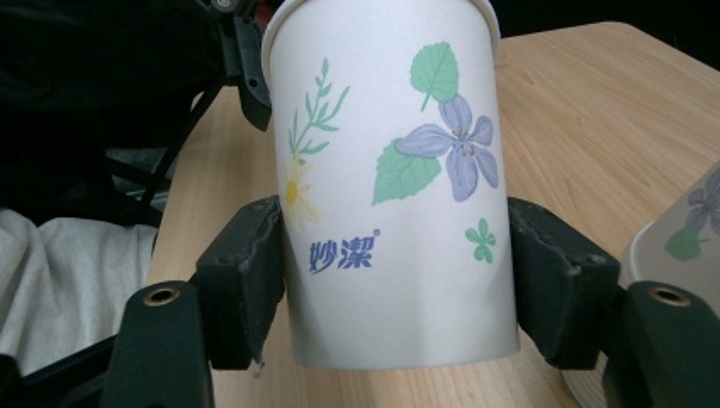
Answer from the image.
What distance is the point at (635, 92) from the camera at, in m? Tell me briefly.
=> The z-distance from the camera to the point at (635, 92) is 0.396 m.
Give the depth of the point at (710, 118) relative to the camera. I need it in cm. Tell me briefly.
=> Along the camera's viewing axis, the point at (710, 118) is 35.5 cm out.
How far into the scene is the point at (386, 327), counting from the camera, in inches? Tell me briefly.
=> The point at (386, 327) appears at a camera distance of 2.8 in.
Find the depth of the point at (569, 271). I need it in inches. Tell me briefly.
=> The distance from the camera to the point at (569, 271) is 2.6 in.
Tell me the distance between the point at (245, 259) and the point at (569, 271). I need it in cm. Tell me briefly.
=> As the crow flies, the point at (245, 259) to the point at (569, 271) is 5.8 cm.
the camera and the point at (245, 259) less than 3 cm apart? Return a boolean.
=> false
